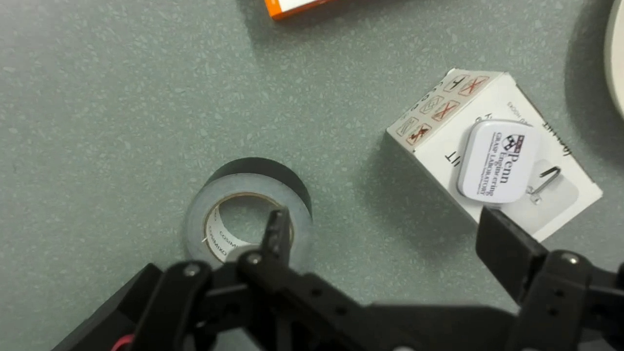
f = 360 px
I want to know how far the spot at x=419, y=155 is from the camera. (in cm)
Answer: About 26.6 centimeters
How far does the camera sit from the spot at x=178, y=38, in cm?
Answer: About 32.2 centimeters
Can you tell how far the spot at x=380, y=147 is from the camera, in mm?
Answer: About 357 millimeters
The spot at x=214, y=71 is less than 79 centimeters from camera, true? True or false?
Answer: True
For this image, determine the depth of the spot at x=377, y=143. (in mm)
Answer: About 356 millimeters
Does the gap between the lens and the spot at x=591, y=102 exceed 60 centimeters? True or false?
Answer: False
